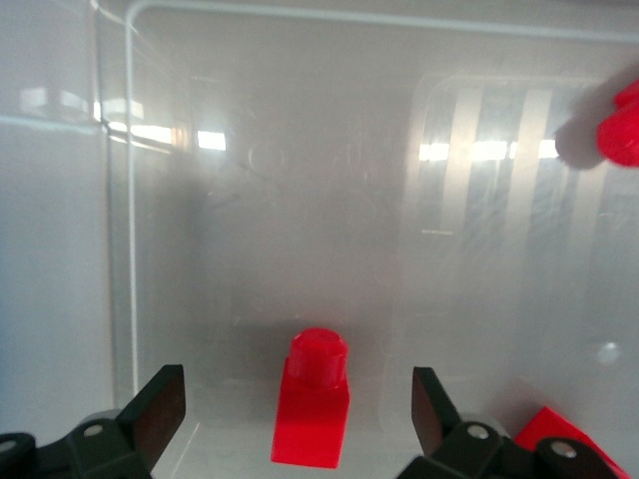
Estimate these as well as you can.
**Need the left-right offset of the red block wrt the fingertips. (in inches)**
Right 0.2in.

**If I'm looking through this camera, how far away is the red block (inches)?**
6.5in.

